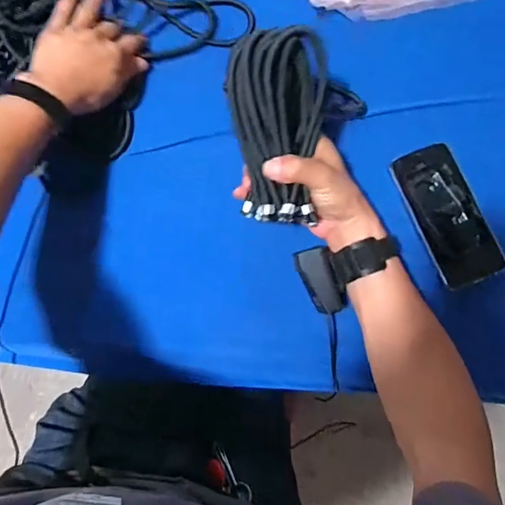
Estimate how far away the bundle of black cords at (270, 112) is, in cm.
42.4
